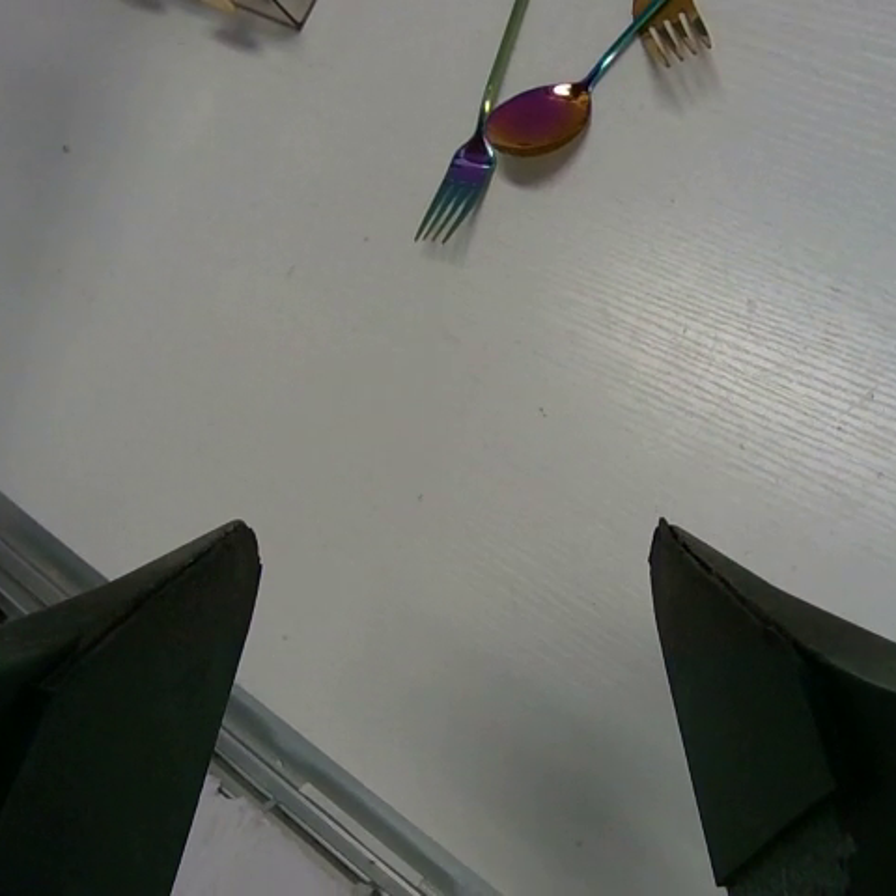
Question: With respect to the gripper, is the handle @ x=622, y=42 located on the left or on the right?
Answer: right

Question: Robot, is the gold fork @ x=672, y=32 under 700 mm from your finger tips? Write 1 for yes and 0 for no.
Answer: 1

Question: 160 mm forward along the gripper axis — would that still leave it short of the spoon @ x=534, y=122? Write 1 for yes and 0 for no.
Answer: 1

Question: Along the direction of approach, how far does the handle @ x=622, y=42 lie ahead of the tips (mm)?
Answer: 284 mm

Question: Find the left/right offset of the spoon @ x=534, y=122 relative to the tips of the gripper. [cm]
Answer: 2.8 cm to the right

